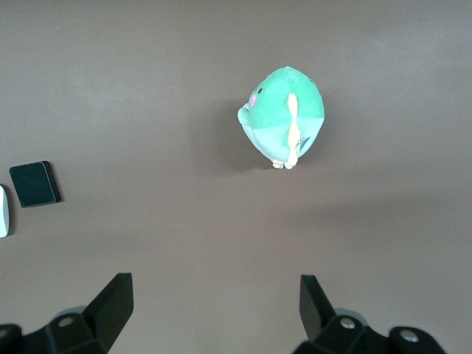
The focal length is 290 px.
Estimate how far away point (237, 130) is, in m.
0.546
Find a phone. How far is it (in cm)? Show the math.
Position in the image: (34, 184)
Edge pixels: (28, 164), (42, 205)
Apparent size = sqrt((42 - 28)**2 + (205 - 164)**2) = 43 px
True size ~ 8.4 cm
Depth = focal length * true size / apparent size = 290 * 8.4 / 43 = 56.7 cm
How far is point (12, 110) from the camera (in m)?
0.539
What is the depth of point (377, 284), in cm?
60.8
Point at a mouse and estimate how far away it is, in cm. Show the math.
Position in the image: (4, 211)
Edge pixels: (5, 191), (5, 237)
Apparent size = 237 - 191 = 46 px
True size ~ 9.6 cm
Depth = focal length * true size / apparent size = 290 * 9.6 / 46 = 60.5 cm
